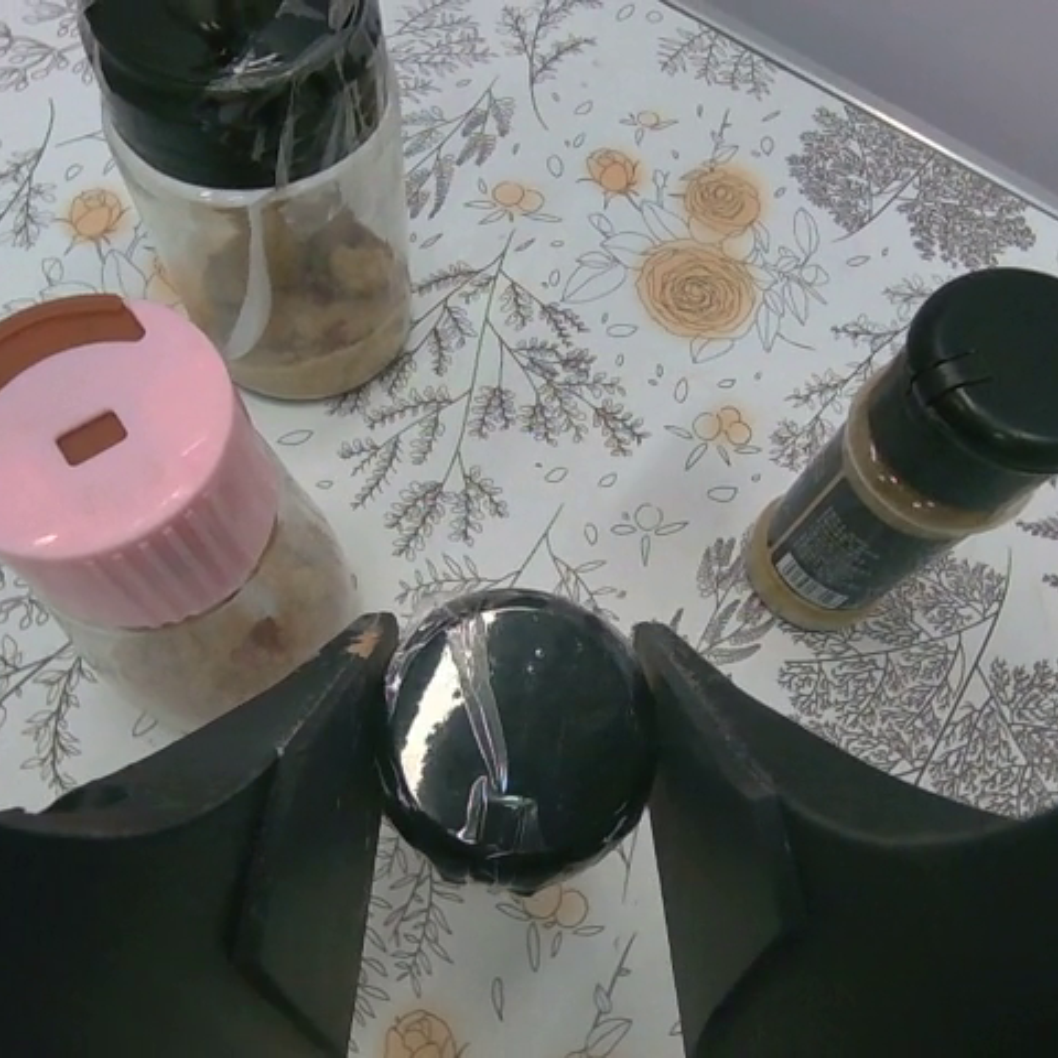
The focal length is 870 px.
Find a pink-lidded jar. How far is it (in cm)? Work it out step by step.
Pixel: (95, 452)
Edges: (23, 578), (252, 426)
Span in the image = sqrt((252 - 23)^2 + (578 - 426)^2) = 275 px
Real span: about 4.1 cm
Distance from the camera = focal length * real span / span in the image = 870 * 4.1 / 275 = 13.0 cm
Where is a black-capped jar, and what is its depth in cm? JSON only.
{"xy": [1012, 386], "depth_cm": 14.7}
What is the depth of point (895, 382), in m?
0.161
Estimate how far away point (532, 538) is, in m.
0.244
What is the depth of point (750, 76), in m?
0.324
